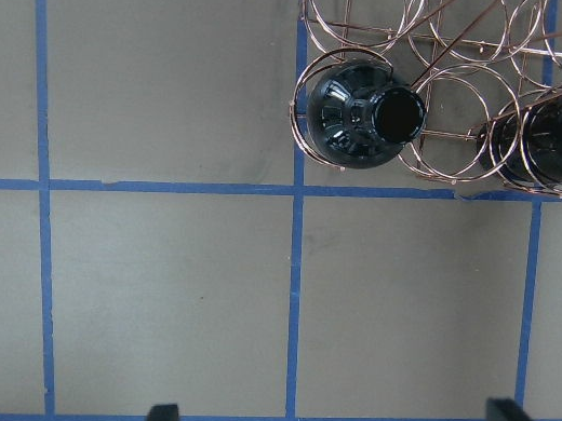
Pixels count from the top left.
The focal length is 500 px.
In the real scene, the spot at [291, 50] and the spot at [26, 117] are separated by 26 cm, point to point.
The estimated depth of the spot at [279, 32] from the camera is 48 cm.
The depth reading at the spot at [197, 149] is 49 cm.
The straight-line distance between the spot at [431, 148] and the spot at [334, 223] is 12 cm.
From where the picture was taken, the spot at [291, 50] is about 48 cm away.
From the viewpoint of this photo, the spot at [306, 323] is 50 cm away.
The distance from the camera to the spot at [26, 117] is 48 cm.
